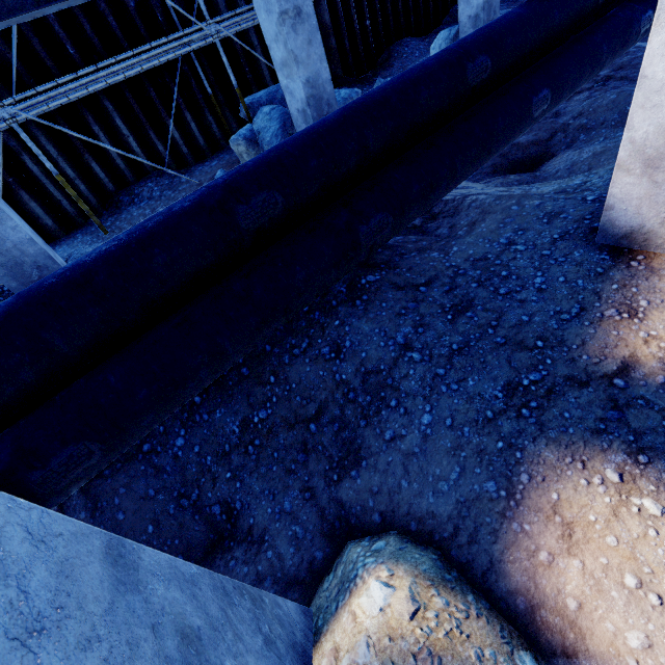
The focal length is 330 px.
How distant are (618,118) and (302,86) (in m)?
6.71

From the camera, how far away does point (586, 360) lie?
9.39 ft

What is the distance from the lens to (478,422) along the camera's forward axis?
9.45 feet

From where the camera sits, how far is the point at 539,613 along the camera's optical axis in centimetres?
220

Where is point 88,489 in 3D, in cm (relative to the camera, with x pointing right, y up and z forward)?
(-266, -172, 363)

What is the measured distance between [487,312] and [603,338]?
964mm

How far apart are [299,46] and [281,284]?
175 inches

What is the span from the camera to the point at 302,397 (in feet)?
11.9

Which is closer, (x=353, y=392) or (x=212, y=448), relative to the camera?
(x=353, y=392)

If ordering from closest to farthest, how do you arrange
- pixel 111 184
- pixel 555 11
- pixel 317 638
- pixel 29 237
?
1. pixel 317 638
2. pixel 29 237
3. pixel 555 11
4. pixel 111 184

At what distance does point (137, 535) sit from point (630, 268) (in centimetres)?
565

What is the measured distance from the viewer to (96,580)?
98 centimetres

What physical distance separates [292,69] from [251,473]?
5.91 meters

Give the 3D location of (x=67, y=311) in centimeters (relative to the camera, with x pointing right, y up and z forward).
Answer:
(-187, 15, 235)

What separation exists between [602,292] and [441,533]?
8.78ft

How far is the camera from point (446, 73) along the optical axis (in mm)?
3701

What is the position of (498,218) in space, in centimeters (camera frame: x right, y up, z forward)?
(220, 151, 441)

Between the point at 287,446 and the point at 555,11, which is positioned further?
the point at 555,11

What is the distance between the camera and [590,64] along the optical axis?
484 cm

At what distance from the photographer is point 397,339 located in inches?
137

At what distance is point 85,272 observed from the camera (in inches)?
95.3

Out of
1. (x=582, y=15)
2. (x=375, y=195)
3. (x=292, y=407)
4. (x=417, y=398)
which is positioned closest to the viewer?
(x=417, y=398)
